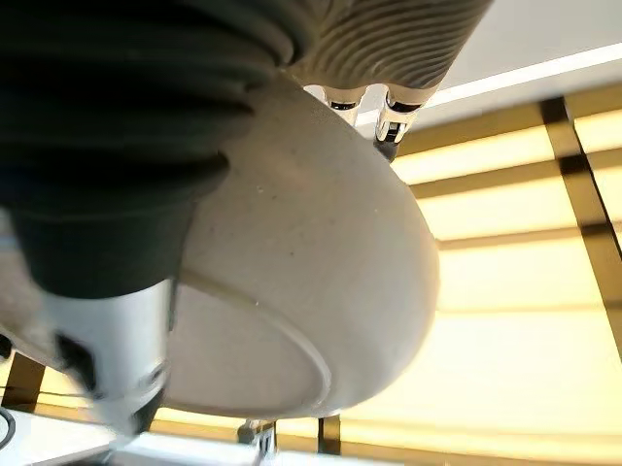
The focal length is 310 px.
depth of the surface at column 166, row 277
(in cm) That's 8.1 cm.
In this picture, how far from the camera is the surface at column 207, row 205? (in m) The surface at column 207, row 205 sits about 0.087 m away.
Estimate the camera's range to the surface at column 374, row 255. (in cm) Looks like 10.1 cm.
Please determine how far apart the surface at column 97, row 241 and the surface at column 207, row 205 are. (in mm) About 29 mm.
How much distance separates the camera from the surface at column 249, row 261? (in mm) That's 91 mm.
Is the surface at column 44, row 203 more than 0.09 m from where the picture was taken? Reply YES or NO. NO
